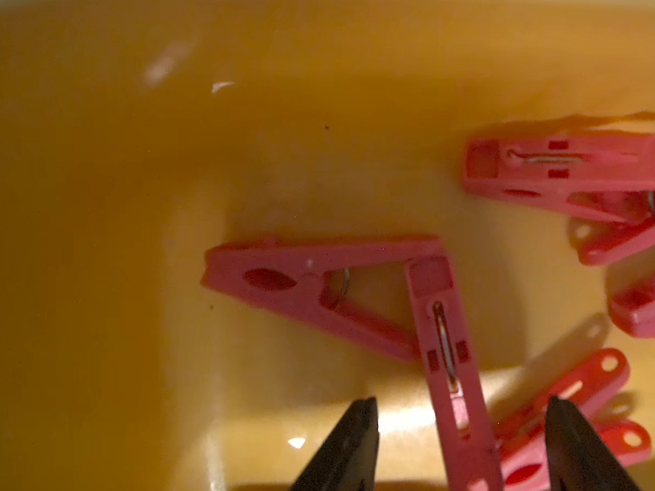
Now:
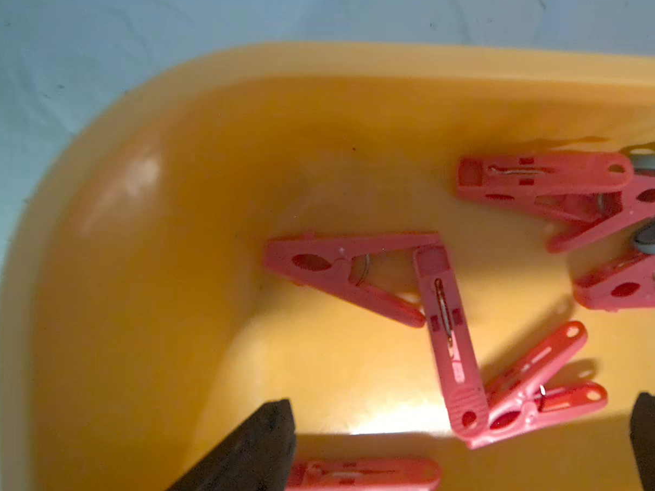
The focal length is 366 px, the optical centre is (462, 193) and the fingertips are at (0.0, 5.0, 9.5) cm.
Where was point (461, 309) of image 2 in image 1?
[466, 340]
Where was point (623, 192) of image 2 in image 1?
out of view
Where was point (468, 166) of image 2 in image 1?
[480, 151]
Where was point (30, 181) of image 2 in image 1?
out of view
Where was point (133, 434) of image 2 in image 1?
out of view
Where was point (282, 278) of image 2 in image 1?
[231, 302]
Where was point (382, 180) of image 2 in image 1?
[364, 172]
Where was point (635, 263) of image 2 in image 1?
out of view
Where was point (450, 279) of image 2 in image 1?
[453, 301]
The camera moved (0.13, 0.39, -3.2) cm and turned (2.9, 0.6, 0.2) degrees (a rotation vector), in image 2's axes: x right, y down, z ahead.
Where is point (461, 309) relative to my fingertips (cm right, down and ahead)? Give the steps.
Match in image 1: (466, 340)
Lens distortion: small
Without the rotation = (466, 340) rotated by (-2.9, -0.6, -0.2) degrees = (463, 362)
Disparity in y = 362 - 309 = 53 px
Pixels from centre = 362 - 193 = 169 px
Depth = (focal length · move down - pixels from centre · move ahead) / disparity = (366 · 0.39 - 169 · (-3.2)) / 53 = (142.74 - (-540.8)) / 53 = 683.54 / 53 = 12.9 cm
Right of the camera ≈ 0.0 cm
Down from the camera ≈ 3.8 cm
Offset = (right, down, depth) - fingertips = (0.0, 3.8, 12.9) - (0.0, 5.0, 9.5) = (0.0, -1.2, 3.4) cm
Between the fingers? no
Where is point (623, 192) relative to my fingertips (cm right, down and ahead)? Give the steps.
Match in image 1: out of view, so can't triangulate
Estimated depth ≈ 12.9 cm
Right of the camera = (x - centre x) · depth / focal length = (623 - 462) · 12.9 / 366 = 5.7 cm
Down from the camera = (y - centre y) · depth / focal length = (192 - 193) · 12.9 / 366 = 0.0 cm
Offset = (right, down, depth) - fingertips = (5.7, 0.0, 12.9) - (0.0, 5.0, 9.5) = (5.7, -5.0, 3.4) cm
Between the fingers? no
